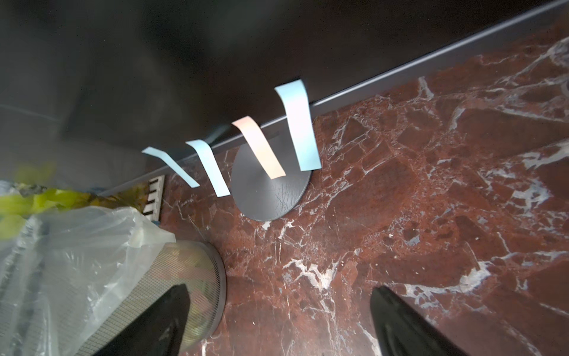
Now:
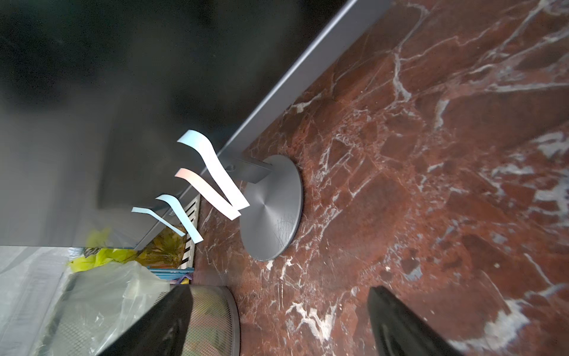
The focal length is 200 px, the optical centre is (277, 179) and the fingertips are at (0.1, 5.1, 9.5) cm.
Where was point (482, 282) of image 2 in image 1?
[464, 249]
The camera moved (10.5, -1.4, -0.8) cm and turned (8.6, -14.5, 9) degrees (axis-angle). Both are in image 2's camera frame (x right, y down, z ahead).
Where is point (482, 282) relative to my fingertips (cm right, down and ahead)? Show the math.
Same point in image 1: (464, 249)
Lens distortion: small
With the camera's turn undone = (464, 249) rotated by (-8.6, 14.5, -9) degrees = (632, 270)
Disparity in x = 632 - 482 = 150 px
Pixels from centre = 632 - 277 = 355 px
Depth = (focal length * move right - pixels from centre * move ahead) / disparity = (200 * 10.5 - 355 * (-0.8)) / 150 = (2100 - (-284)) / 150 = 2384 / 150 = 15.9 cm
Right of the camera ~ 16.3 cm
Down from the camera ~ 7.7 cm
Offset = (right, down, depth) - fingertips = (16.3, 7.7, 15.9) - (0.1, 5.1, 9.5) = (16.2, 2.6, 6.4) cm
Would closing now pinch that exact spot? no
